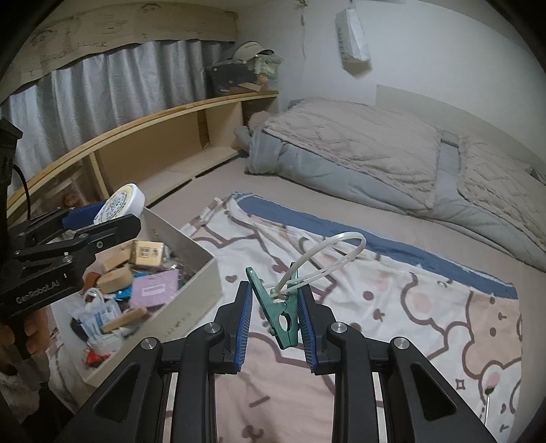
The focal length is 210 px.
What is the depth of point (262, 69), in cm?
82.0
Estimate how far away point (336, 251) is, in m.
0.45
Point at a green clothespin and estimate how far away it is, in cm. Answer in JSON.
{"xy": [287, 339], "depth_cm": 10.3}
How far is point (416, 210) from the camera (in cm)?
59.0
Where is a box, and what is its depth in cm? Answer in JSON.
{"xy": [175, 320], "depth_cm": 28.7}
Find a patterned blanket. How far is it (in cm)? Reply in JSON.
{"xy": [272, 376], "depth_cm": 27.2}
